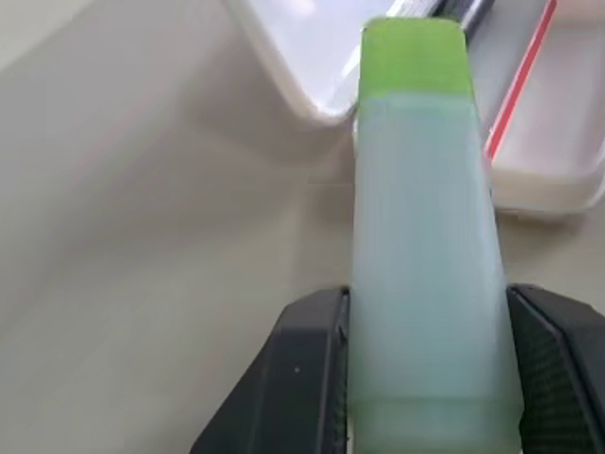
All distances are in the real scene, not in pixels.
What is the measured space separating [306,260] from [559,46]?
15.2 centimetres

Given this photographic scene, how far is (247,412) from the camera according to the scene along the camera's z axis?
0.066 metres

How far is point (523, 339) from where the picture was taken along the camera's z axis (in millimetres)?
82

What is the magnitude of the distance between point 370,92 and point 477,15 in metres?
0.166

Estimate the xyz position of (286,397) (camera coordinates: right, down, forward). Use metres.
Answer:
(-0.002, 0.017, 0.066)

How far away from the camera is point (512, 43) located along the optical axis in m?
0.278

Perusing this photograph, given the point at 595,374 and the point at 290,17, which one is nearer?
the point at 595,374

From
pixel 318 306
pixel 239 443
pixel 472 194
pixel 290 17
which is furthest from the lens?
pixel 290 17

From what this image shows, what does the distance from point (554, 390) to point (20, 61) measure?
381mm

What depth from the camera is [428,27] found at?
147 mm

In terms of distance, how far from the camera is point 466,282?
93mm

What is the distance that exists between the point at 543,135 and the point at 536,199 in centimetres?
4.6

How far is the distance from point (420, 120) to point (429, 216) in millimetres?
26

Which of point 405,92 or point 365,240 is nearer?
point 365,240

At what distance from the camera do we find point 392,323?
0.090 m

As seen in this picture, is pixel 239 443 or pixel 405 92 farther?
pixel 405 92

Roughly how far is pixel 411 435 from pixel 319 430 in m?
0.023

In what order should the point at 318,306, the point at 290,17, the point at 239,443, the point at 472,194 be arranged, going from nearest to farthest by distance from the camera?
1. the point at 239,443
2. the point at 318,306
3. the point at 472,194
4. the point at 290,17

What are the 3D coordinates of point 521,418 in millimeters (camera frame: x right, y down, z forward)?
(28, 25, 81)

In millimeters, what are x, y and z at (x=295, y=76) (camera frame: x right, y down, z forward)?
(-2, -49, 220)

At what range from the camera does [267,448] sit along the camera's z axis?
0.201 feet

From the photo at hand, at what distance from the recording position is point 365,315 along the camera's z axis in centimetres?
9.2

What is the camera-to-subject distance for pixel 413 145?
0.388 feet
